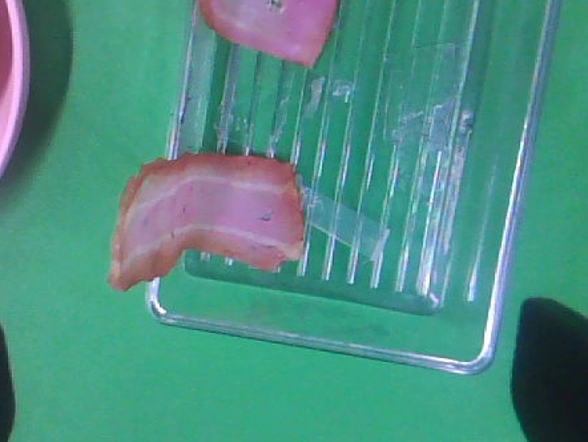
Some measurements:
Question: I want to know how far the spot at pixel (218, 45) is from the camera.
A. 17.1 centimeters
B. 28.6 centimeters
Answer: B.

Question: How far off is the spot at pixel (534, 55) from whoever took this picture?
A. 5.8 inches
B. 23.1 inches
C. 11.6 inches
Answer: C.

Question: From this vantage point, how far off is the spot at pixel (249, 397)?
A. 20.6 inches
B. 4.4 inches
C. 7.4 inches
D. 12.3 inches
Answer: D.

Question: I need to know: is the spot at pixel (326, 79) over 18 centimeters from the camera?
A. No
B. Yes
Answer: B.

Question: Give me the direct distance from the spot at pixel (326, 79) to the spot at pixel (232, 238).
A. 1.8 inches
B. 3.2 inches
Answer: B.

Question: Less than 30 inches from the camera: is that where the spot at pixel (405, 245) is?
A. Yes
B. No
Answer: A.

